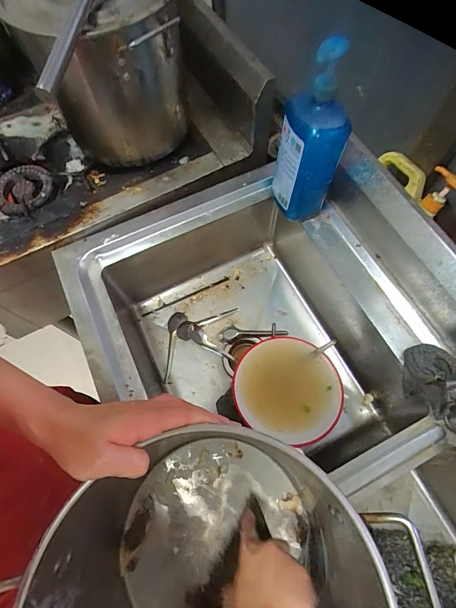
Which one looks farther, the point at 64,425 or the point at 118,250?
the point at 118,250

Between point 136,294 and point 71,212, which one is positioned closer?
point 71,212

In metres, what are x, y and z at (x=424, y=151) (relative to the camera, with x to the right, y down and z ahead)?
(0.334, -0.259, 0.540)

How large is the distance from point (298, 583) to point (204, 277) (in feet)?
2.067

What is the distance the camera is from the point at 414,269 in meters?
0.548

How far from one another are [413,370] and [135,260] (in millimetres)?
548

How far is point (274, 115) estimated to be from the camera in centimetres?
84.2

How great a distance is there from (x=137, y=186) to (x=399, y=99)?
2.197 feet

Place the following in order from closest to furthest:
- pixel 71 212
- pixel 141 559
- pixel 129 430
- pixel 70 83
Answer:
1. pixel 129 430
2. pixel 141 559
3. pixel 70 83
4. pixel 71 212

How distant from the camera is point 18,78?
77.1 cm

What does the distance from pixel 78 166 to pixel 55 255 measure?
0.211 meters

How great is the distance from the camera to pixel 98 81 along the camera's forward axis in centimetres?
52.3

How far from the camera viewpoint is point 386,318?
56.9cm

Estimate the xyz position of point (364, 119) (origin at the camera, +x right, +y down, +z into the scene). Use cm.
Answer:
(35.7, -48.3, 82.7)

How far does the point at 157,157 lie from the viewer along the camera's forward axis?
0.658 metres

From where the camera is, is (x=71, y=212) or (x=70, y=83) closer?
(x=70, y=83)

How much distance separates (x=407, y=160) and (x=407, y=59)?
25.3cm

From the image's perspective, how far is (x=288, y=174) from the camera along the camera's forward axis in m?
0.566

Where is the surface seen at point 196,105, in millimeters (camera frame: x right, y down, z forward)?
(-75, -480, 766)

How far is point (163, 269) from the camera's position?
2.512 ft

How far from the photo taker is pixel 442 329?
0.528 metres

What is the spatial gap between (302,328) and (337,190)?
324 mm

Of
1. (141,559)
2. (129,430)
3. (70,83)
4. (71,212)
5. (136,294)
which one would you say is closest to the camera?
(129,430)
